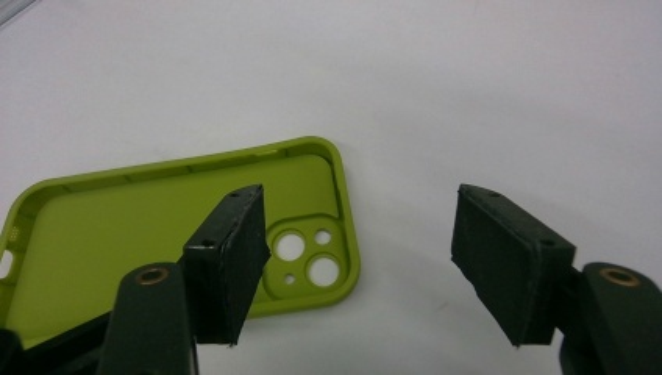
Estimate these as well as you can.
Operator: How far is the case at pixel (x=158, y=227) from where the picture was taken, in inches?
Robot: 6.2 in
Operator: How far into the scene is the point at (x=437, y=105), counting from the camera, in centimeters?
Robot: 17.9 cm
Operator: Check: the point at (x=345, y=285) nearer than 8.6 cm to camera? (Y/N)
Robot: N
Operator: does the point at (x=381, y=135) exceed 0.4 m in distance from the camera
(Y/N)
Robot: N
